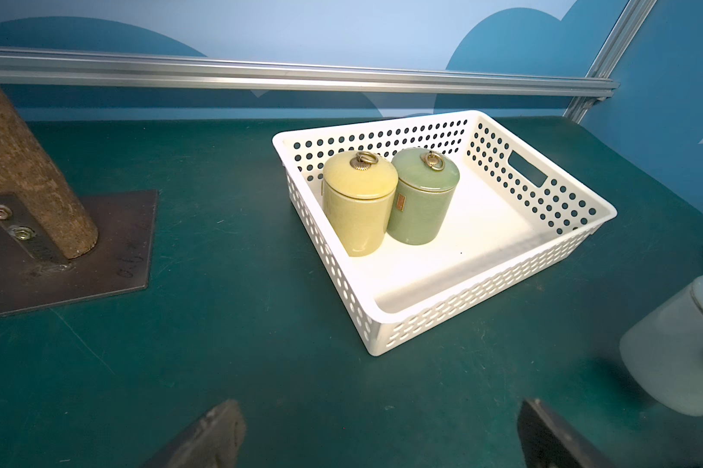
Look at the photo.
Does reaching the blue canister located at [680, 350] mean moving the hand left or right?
right
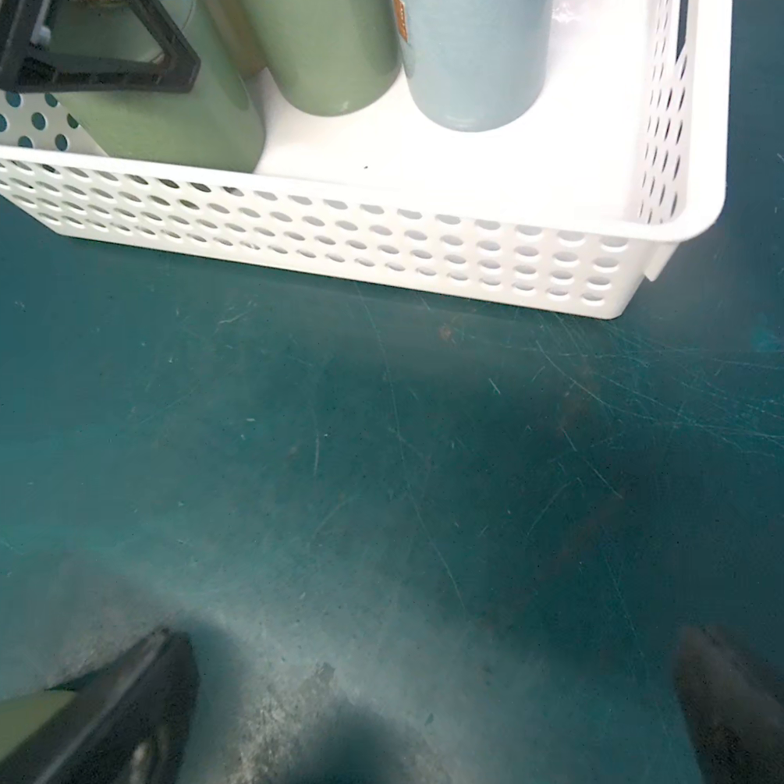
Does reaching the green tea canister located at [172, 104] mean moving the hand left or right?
left
